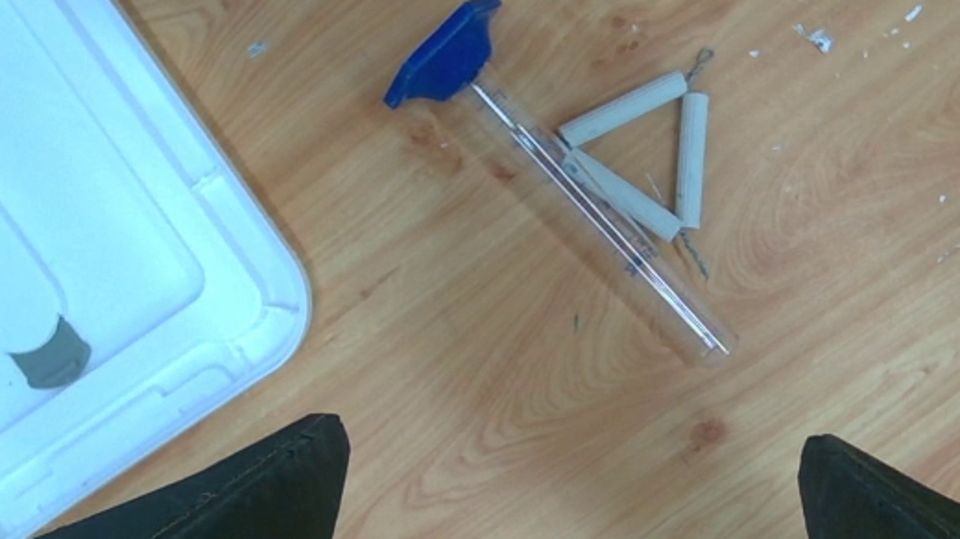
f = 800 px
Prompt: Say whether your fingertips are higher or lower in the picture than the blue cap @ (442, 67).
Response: The fingertips are lower in the picture.

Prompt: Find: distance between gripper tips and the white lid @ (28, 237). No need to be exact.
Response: I'd put it at 288 millimetres.

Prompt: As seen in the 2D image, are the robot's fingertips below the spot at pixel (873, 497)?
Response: No.

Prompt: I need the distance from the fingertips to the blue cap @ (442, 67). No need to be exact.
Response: 188 millimetres from the fingertips.

